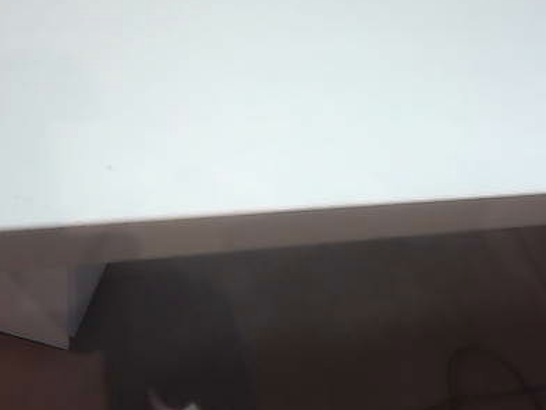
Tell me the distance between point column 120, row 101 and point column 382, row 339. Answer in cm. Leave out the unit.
94.3
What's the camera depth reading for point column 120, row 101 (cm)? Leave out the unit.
25.5
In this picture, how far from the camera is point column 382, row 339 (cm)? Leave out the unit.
112.0
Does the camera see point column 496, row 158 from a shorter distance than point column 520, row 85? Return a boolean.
true
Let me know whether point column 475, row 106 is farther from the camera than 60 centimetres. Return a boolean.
false
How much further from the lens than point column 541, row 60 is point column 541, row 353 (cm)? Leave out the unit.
83.5
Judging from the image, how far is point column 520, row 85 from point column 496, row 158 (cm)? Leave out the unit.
6.5
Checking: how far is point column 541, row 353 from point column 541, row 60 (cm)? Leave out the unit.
97.0
